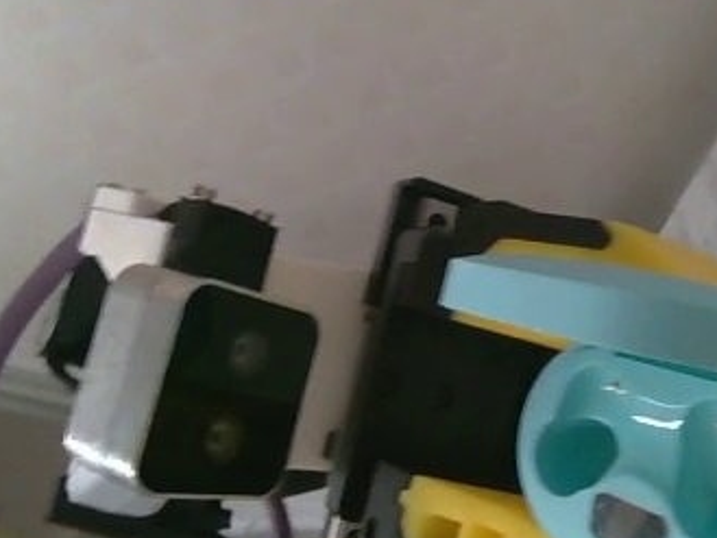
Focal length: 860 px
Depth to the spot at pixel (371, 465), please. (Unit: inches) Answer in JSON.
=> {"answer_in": 8.0}
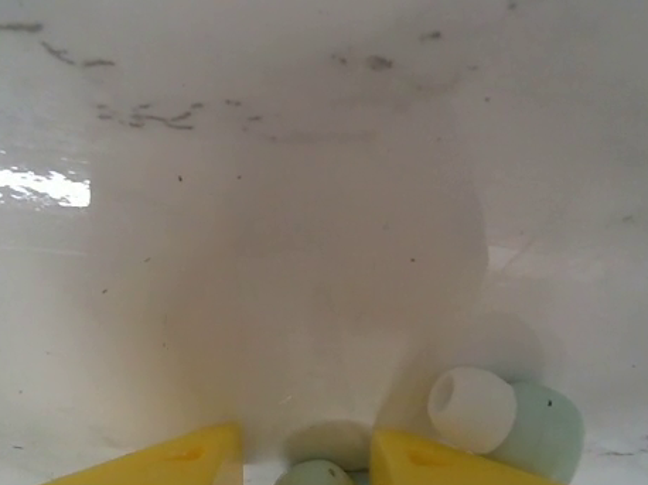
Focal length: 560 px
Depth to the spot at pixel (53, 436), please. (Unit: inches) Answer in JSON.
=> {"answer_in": 3.5}
